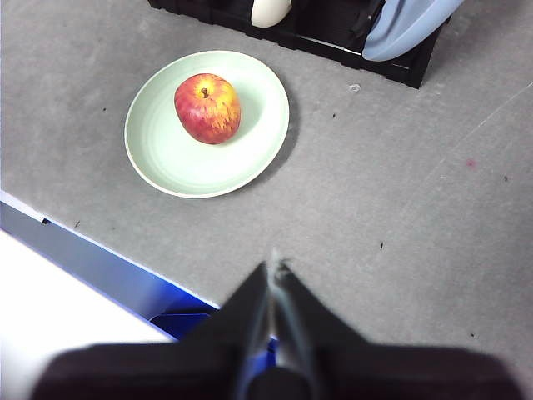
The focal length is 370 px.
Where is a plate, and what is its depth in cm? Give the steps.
Location: (176, 162)
Opposite edges: (125, 124), (288, 124)
Span in the image = 288 - 125 = 163 px
Real span ≈ 19.7 cm
Depth = focal length × real span / span in the image = 370 × 19.7 / 163 = 44.7 cm
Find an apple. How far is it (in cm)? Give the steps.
Location: (206, 109)
Opposite edges: (192, 76), (225, 141)
Span in the image = √((225 - 192)² + (141 - 76)²) = 73 px
Real span ≈ 7.8 cm
Depth = focal length × real span / span in the image = 370 × 7.8 / 73 = 39.5 cm
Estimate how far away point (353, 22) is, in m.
0.484
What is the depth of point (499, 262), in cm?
36.8
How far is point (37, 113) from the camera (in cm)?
51.2
